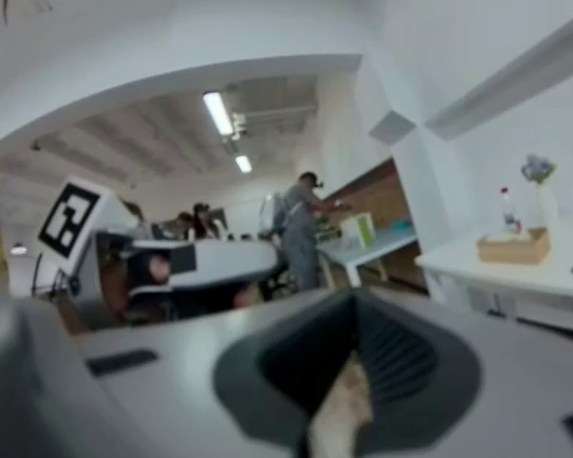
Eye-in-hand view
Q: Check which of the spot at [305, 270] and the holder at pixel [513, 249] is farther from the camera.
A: spot at [305, 270]
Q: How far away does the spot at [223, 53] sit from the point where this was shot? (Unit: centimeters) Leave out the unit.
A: 115.7
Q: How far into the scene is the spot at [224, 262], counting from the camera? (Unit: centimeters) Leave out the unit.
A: 15.9
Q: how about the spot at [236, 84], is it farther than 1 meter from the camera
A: Yes.
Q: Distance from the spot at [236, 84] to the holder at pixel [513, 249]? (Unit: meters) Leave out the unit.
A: 3.207
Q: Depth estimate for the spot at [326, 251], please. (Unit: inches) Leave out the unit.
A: 88.1
